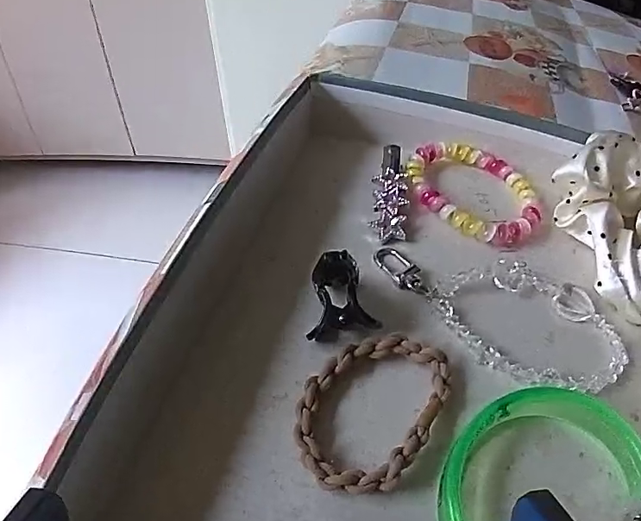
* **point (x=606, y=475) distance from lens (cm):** 15.6
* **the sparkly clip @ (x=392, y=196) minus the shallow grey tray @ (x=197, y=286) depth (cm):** 5.0
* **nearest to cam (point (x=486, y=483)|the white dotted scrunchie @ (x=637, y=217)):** point (x=486, y=483)
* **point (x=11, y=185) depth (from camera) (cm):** 128.5
